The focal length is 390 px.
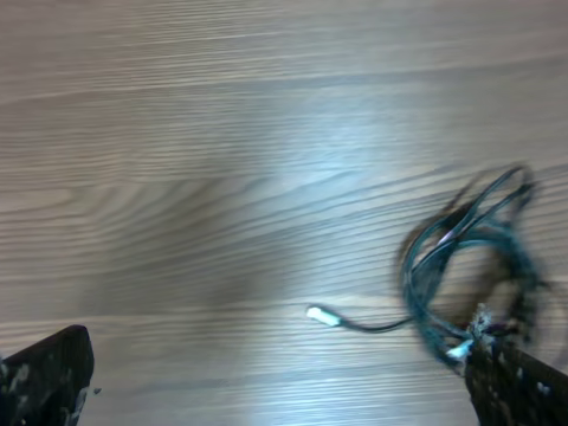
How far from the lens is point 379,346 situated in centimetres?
37.9

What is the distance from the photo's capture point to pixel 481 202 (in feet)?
1.24

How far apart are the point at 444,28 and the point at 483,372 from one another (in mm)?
373

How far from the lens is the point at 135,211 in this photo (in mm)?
368

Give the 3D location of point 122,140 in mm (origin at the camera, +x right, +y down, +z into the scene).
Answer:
(-154, -69, 366)

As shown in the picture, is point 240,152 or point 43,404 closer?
point 43,404

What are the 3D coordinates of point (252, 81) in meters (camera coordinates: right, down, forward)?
(-0.030, -0.126, 0.367)

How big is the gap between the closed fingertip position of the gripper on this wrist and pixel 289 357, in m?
0.30

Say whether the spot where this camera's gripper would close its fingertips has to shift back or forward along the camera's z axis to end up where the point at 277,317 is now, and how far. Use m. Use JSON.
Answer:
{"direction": "forward", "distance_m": 0.280}

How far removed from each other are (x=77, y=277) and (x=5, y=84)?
19.5cm

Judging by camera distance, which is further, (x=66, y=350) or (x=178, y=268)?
(x=178, y=268)

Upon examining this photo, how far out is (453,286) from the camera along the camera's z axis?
1.243 ft

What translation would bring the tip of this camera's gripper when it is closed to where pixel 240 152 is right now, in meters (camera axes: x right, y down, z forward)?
(-0.040, -0.092, 0.274)

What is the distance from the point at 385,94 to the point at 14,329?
42.5 cm

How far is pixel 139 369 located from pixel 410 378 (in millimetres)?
267

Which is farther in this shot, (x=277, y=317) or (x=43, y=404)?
(x=277, y=317)

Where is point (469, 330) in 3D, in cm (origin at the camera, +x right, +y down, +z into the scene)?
(18.5, 11.8, 38.1)

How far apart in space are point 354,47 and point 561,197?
0.831ft

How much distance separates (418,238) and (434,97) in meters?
0.14

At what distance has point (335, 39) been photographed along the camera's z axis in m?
0.37

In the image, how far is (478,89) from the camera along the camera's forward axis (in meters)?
0.37

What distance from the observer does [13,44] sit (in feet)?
1.18

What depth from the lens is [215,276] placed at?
14.64 inches

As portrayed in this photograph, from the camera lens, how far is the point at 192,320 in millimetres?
373

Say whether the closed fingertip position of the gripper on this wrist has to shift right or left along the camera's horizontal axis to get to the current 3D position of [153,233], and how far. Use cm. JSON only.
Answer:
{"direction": "left", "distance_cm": 12.5}
